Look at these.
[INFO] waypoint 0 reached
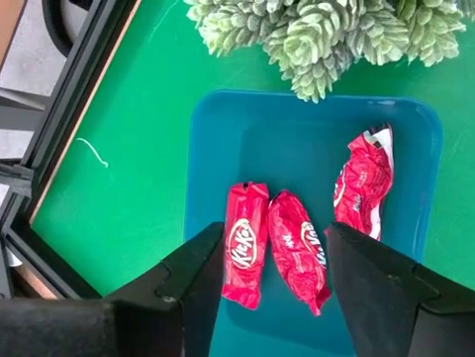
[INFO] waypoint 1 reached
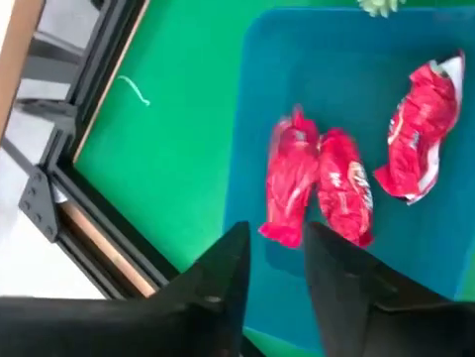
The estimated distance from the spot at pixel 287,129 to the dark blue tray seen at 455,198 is 0.11 m.
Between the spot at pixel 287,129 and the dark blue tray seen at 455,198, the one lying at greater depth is the spot at pixel 287,129.
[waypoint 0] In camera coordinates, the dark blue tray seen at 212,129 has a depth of 0.20 m.
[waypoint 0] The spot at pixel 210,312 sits 0.08 m from the camera.
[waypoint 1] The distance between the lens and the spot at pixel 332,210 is 0.21 m.
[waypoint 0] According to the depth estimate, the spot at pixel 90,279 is 0.30 m from the camera.
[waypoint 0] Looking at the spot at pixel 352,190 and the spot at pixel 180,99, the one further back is the spot at pixel 180,99.
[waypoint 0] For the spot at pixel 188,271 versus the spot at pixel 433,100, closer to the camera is the spot at pixel 188,271.
